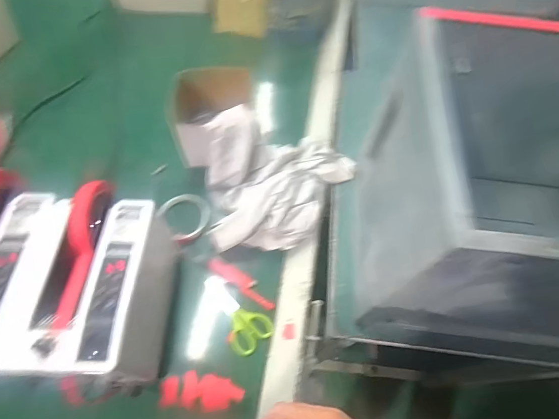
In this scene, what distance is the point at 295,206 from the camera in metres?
0.549

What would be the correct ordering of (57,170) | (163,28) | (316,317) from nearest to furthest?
(316,317), (57,170), (163,28)

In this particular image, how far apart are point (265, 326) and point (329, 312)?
0.107 metres

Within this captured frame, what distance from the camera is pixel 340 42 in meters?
0.833

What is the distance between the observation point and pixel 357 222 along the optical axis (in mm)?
587

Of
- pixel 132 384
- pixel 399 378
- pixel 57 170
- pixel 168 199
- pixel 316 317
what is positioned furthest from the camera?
pixel 399 378

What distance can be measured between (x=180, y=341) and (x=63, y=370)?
0.601ft

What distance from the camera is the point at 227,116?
553 mm

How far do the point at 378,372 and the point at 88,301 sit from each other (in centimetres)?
95.4

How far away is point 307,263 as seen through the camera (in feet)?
1.832

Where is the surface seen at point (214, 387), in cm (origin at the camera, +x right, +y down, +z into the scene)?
(-9.1, 25.1, 48.4)

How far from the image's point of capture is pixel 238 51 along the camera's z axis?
0.957 meters

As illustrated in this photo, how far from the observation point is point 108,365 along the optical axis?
1.193ft

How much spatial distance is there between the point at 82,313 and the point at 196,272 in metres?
0.201

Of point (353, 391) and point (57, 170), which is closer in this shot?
point (57, 170)

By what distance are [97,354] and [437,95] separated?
0.445m

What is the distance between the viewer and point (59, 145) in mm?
713

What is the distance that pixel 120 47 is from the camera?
2.716ft

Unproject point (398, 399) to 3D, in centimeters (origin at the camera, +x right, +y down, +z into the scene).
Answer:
(38.4, 61.3, 111.1)

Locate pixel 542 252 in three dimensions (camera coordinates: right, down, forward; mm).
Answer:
(202, 33, 265)

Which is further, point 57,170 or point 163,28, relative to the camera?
point 163,28

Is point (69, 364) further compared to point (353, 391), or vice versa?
point (353, 391)

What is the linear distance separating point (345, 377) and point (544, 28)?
104.6 cm
